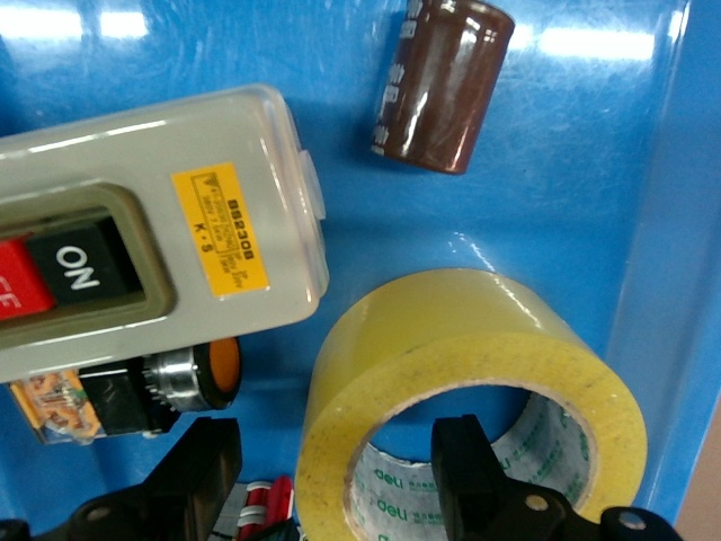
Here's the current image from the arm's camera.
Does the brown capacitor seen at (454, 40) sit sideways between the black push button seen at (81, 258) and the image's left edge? no
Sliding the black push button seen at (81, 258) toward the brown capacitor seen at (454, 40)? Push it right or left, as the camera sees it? right
